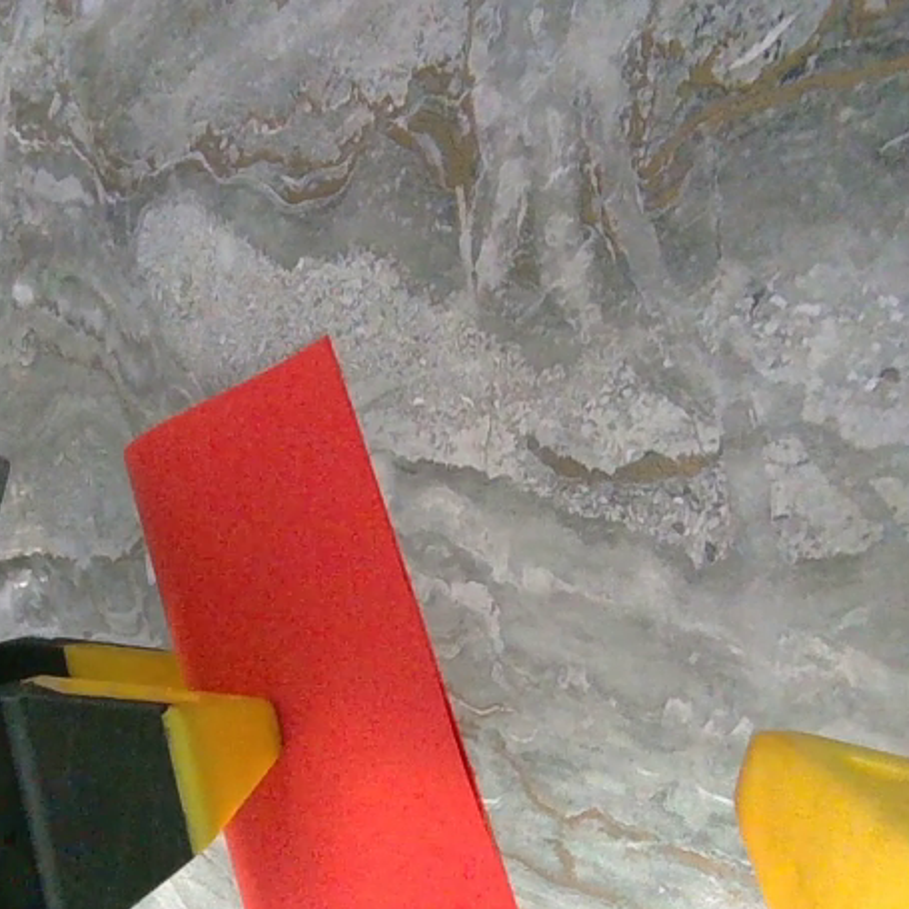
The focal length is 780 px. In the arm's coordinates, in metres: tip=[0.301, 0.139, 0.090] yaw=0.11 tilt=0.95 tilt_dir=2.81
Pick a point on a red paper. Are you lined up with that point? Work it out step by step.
Red paper: pixel (362, 844)
Where the gripper would land, going straight down: (687, 648)
Error right in the image ≈ -0.080 m
Error up in the image ≈ -0.068 m
Image right, in the arm's axes = (cos(yaw), sin(yaw)) = (cos(0.11), sin(0.11)) = (0.994, 0.110)
Image up, in the arm's axes = (-sin(yaw), cos(yaw)) = (-0.110, 0.994)
Move = error right · image right + error up · image up = -0.080 · (0.994, 0.110) + (-0.068) · (-0.110, 0.994) = (-0.072, -0.076) m
Goal = tip + move = (0.301, 0.139) + (-0.072, -0.076) = (0.229, 0.063) m
Length of the move = √((-0.072)² + (-0.076)²) = 0.105 m
Lined up (within 0.02 m)? 0.105 ≥ 0.02, so no
